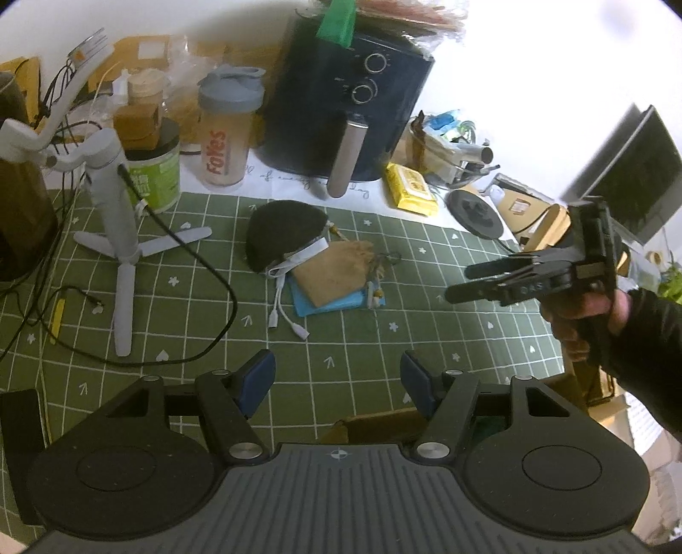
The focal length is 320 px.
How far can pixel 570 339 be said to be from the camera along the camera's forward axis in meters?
0.268

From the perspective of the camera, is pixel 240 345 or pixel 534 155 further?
pixel 534 155

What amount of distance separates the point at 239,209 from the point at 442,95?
0.677m

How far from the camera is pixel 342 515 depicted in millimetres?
42

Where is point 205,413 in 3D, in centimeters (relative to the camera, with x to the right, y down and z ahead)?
(-3.4, 3.4, 7.2)

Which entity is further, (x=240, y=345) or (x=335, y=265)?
(x=335, y=265)

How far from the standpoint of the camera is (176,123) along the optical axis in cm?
35.7

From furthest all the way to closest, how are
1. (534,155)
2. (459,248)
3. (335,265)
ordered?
(534,155), (459,248), (335,265)

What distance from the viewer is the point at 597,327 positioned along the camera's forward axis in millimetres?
244

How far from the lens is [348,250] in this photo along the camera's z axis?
44.5 centimetres

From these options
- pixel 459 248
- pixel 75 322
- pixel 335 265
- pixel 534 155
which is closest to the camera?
pixel 75 322

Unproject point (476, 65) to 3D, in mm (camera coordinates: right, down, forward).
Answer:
(384, -605, 660)

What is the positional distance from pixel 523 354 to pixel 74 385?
25.60 inches

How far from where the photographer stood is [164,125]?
34.4 centimetres

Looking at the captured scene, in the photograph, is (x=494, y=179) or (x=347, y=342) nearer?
(x=347, y=342)

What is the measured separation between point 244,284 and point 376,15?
391 mm

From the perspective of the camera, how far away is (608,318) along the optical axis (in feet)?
0.759

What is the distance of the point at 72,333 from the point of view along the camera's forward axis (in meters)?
0.272

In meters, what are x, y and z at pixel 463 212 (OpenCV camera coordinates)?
(0.271, -0.156, 0.634)

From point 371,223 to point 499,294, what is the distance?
1.006 ft

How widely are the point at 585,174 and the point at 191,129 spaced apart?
137.9 cm

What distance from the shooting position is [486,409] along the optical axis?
0.274 ft

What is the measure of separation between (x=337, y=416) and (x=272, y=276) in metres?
0.189
